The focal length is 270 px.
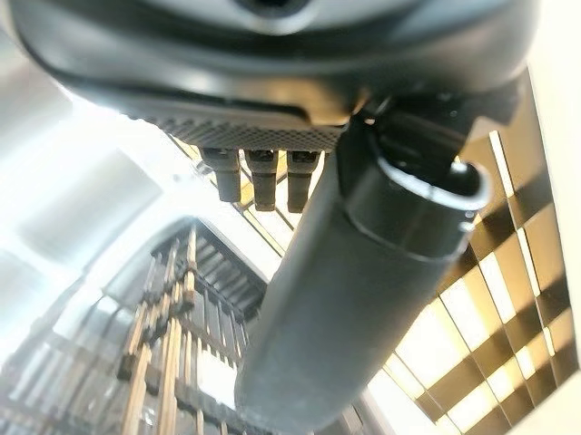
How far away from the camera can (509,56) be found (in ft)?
0.14

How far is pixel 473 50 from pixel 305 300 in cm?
5.6

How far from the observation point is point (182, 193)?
0.44 m

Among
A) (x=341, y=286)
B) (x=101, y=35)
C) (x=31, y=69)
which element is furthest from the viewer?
(x=31, y=69)

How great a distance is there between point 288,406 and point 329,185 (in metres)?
0.07

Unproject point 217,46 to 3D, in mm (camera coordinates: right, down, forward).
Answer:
(-13, -28, 42)

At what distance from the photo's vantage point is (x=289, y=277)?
0.07m

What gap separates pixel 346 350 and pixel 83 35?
0.08 metres

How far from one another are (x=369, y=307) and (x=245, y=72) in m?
0.05

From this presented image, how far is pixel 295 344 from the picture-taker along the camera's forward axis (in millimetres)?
71

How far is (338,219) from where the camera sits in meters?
0.06

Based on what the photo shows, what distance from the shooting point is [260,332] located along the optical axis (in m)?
0.08

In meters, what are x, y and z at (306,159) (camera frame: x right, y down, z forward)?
(0.001, -0.029, 0.113)

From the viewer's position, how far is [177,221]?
0.45 metres

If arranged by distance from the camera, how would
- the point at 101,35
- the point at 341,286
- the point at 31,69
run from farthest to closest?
the point at 31,69 > the point at 341,286 > the point at 101,35

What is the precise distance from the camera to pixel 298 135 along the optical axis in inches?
2.66

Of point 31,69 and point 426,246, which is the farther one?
point 31,69

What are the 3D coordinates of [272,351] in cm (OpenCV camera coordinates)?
(-0.8, 3.2, 7.5)

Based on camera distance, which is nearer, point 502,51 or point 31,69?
point 502,51

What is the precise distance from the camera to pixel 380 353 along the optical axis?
7.0 cm

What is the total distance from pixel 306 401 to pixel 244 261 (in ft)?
1.45

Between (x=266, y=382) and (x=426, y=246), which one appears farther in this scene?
(x=266, y=382)
